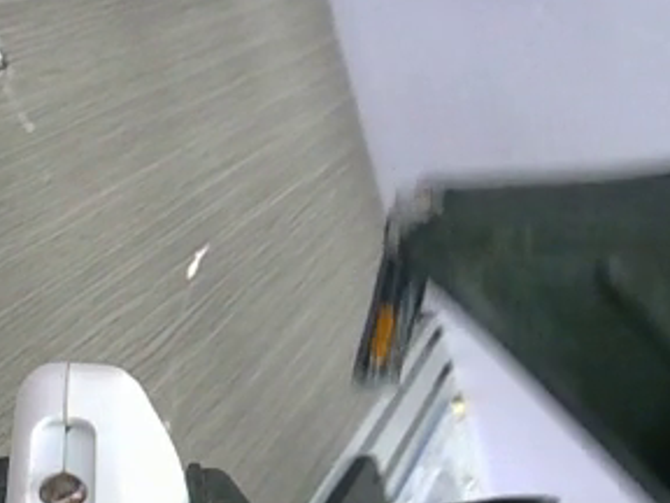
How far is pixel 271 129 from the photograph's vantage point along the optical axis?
1.946 ft

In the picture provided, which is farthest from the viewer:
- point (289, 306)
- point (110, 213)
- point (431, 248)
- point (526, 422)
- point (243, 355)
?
point (526, 422)

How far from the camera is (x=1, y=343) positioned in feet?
1.121

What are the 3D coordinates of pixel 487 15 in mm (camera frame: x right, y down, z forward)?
(96, -155, 724)

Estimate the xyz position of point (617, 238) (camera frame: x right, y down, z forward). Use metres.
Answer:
(0.049, -0.002, 0.194)

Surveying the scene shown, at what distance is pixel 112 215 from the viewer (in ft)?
1.389

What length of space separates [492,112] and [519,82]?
2.6 cm

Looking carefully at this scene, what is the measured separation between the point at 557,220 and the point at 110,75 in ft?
0.963

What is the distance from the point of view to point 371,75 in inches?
29.57

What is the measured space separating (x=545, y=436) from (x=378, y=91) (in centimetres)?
29.8

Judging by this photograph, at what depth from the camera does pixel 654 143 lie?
2.379ft

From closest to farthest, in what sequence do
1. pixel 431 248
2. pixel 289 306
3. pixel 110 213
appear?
pixel 431 248
pixel 110 213
pixel 289 306

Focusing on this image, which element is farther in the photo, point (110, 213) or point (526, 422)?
point (526, 422)

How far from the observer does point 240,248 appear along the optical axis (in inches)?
20.82

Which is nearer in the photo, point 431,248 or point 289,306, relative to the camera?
point 431,248

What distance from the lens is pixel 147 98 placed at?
0.469 meters

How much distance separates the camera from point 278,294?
0.563 m

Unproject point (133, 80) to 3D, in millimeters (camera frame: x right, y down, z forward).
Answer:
(-92, -78, 460)

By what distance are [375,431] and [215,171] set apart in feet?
0.749

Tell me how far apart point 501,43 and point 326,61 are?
0.119m

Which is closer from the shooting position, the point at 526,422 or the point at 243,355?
the point at 243,355

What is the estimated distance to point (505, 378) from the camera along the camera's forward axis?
82.2 cm

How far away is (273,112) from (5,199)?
263 millimetres
